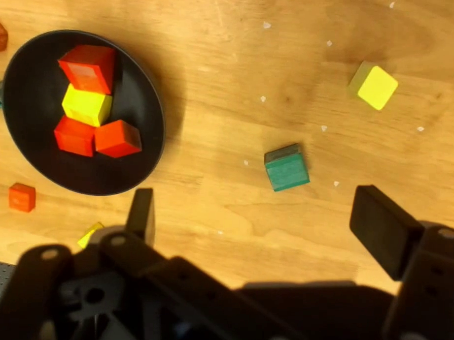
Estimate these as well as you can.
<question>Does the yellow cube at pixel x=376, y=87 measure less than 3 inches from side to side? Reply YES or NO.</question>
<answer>YES.</answer>
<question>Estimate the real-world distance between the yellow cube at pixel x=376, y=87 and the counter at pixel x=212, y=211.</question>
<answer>9.0 inches.</answer>
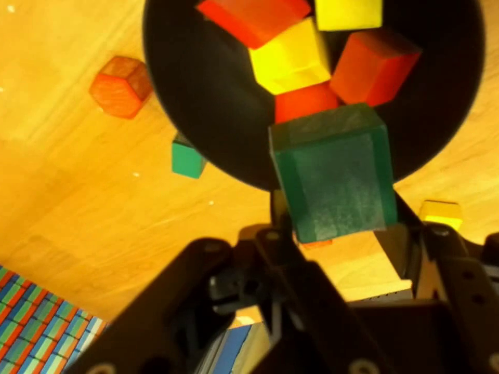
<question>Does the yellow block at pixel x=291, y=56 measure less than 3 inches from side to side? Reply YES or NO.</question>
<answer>YES.</answer>
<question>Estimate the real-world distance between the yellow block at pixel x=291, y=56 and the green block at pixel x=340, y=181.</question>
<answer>4.2 inches.</answer>
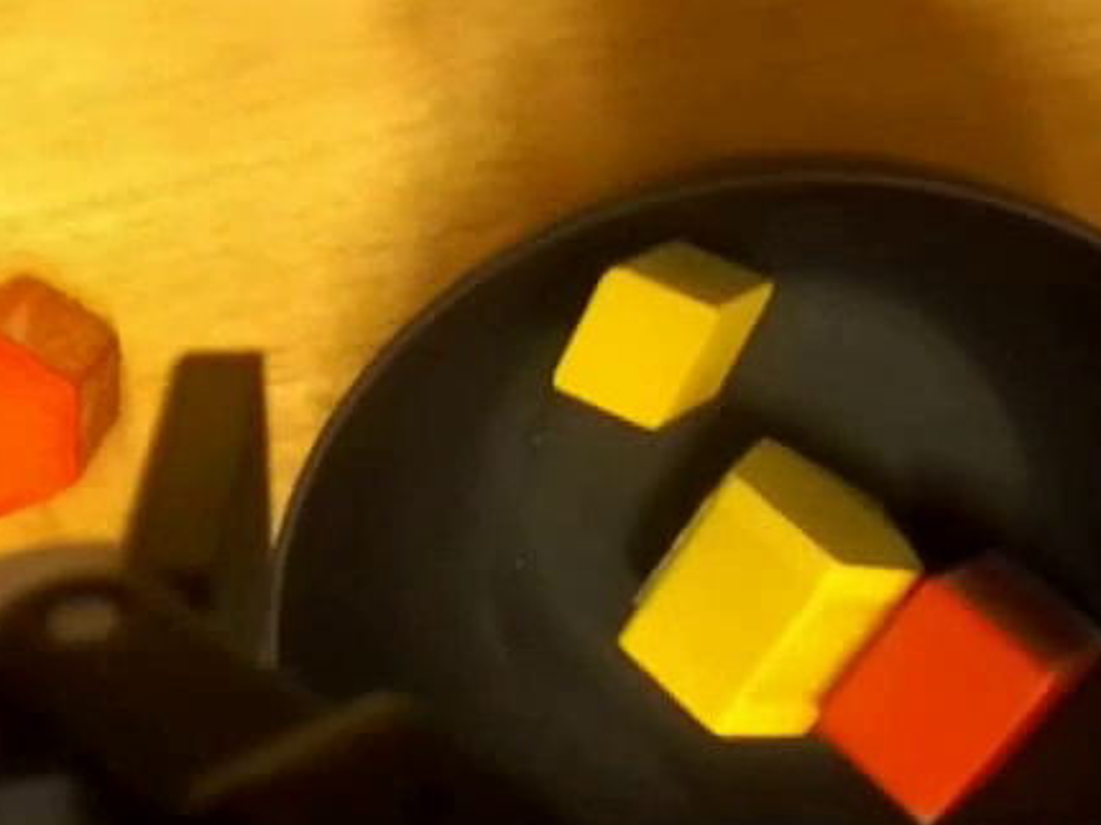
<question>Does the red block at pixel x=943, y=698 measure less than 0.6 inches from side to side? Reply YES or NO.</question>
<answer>NO.</answer>
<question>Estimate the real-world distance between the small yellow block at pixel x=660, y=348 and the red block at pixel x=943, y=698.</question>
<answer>3.0 inches.</answer>
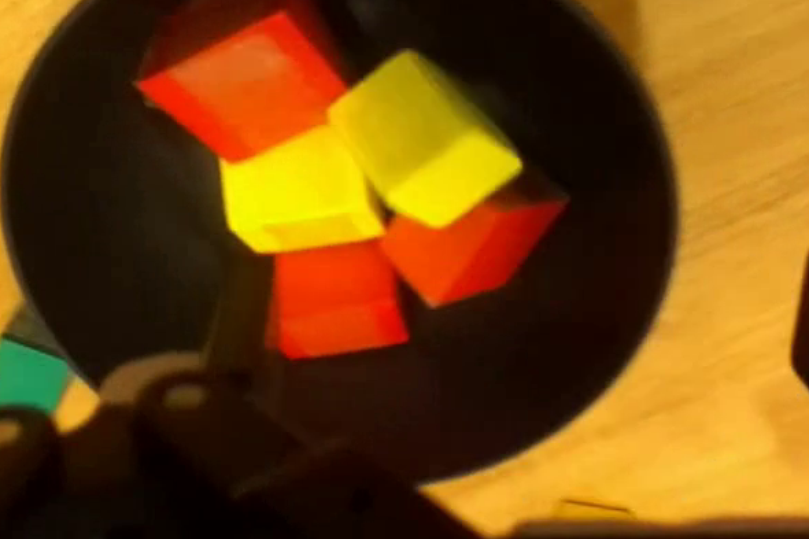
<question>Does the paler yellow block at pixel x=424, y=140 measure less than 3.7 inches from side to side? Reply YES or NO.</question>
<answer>YES.</answer>
